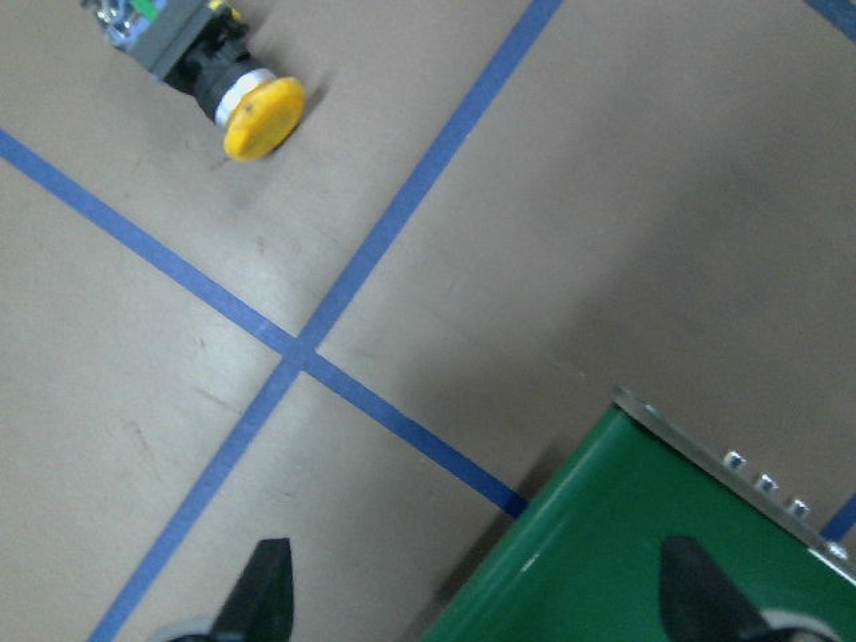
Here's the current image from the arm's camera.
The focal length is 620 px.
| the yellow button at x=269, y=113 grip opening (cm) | 4 |
